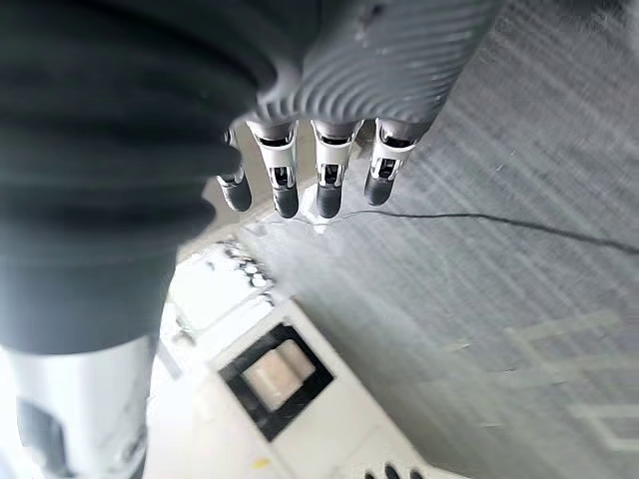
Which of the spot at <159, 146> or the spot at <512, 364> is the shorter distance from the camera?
That would be the spot at <159, 146>.
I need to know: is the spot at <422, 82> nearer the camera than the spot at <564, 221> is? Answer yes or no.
Yes.
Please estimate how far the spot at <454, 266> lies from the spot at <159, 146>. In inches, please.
Roughly 44.8in in a straight line.
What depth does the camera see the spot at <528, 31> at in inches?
It's about 23.8in away.
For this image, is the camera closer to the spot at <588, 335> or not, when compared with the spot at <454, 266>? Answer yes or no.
Yes.
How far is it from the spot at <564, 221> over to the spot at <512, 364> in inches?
Around 23.2in.
